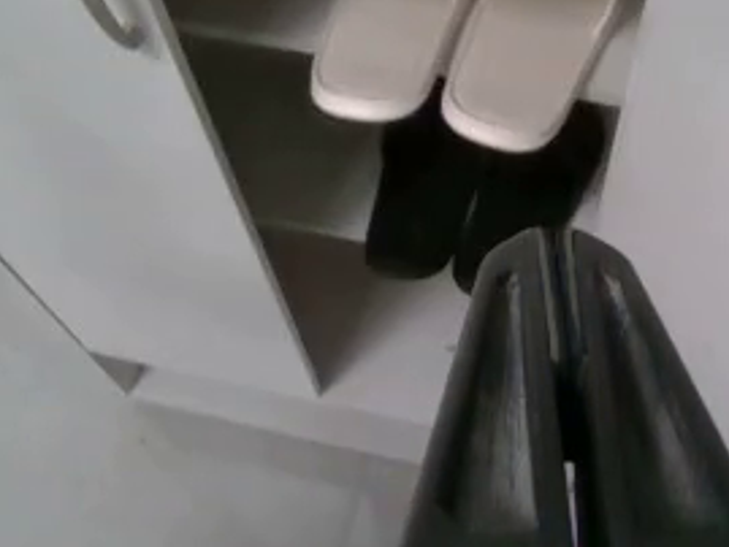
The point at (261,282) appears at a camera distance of 78 cm.
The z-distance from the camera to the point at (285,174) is 85 cm.
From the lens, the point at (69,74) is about 59 cm away.
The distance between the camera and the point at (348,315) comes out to 104 cm.
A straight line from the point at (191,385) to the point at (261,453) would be 12 cm long.
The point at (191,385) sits 117 cm from the camera.
